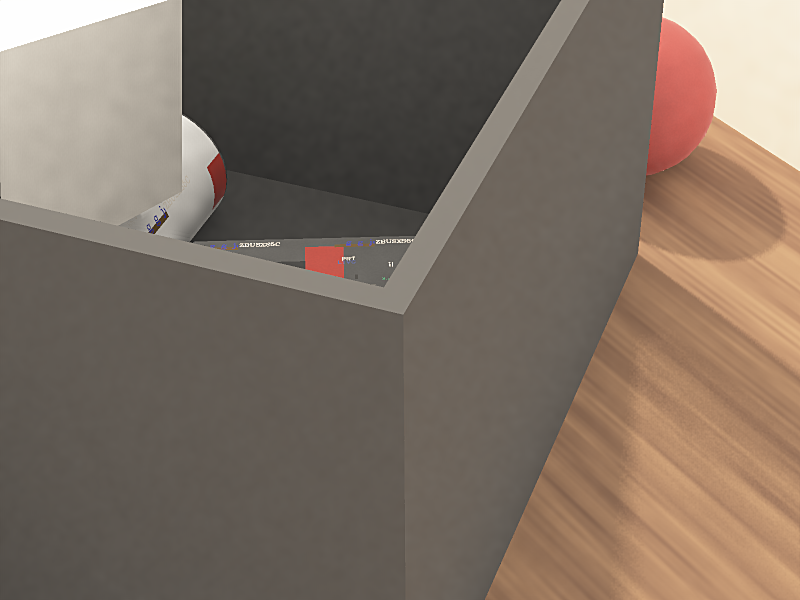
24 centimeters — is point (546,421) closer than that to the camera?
No
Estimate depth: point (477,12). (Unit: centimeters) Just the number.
61.9
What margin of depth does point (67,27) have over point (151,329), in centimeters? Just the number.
11.3
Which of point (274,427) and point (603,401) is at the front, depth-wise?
point (274,427)
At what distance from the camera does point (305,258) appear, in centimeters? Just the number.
61.9
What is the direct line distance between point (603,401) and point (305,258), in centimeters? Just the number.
12.0
